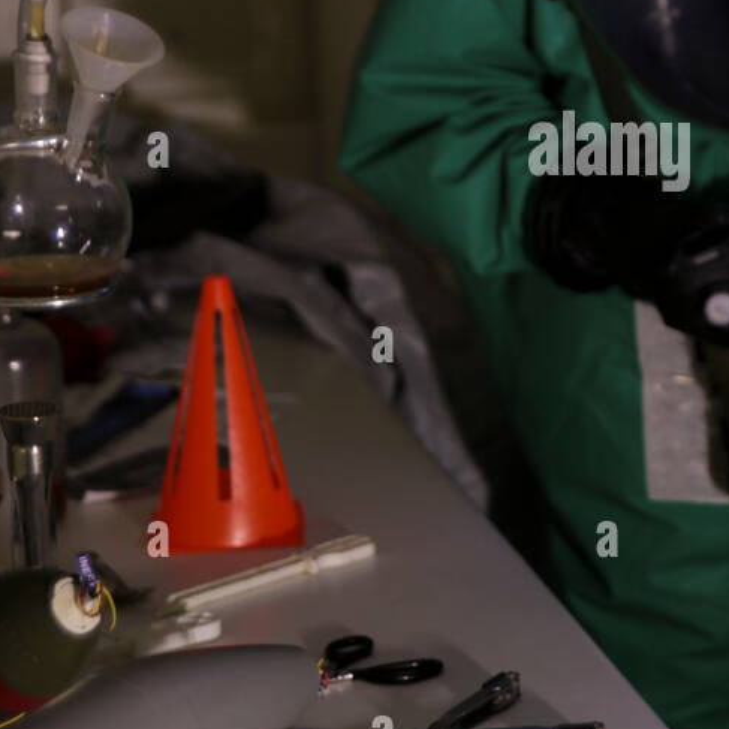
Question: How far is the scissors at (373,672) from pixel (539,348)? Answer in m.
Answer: 0.69

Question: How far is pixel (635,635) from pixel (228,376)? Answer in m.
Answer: 0.56

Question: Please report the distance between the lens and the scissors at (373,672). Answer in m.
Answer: 1.58

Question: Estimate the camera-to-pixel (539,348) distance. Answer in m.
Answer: 2.25

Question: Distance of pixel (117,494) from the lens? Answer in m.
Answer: 1.92

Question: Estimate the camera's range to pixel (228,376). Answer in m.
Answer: 1.84

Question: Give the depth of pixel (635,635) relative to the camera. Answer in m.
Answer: 2.23

